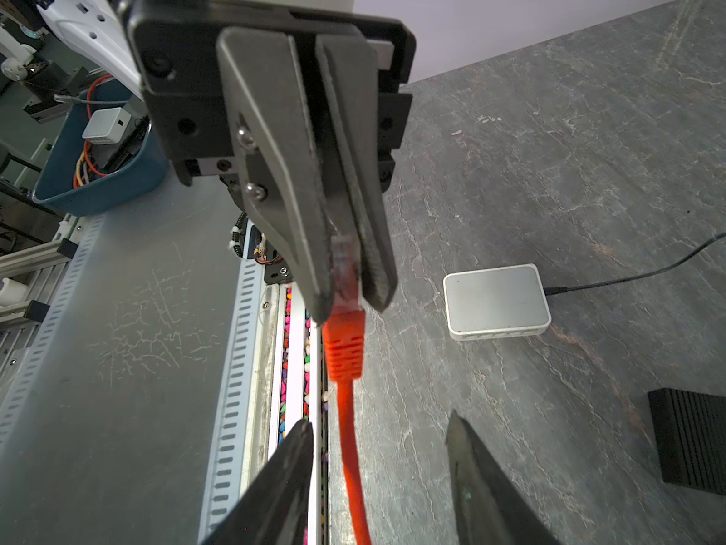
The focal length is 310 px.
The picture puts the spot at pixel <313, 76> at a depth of 10.3 cm.
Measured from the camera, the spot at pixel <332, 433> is 34.0 cm away.
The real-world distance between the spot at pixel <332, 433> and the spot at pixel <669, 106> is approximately 59.9 cm.
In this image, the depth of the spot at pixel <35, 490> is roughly 41.4 cm.
